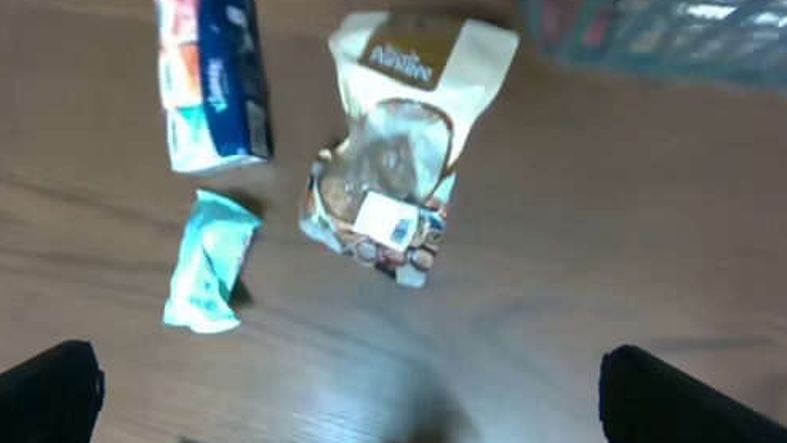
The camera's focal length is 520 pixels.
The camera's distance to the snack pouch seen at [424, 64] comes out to 0.410 metres.
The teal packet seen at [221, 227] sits 0.354 metres from the gripper's fingertips.
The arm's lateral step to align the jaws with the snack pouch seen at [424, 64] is 0.060 metres to the right.
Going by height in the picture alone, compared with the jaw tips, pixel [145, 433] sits lower.
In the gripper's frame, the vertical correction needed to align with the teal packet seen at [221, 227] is 0.149 metres down.
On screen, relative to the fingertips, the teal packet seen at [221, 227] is higher.
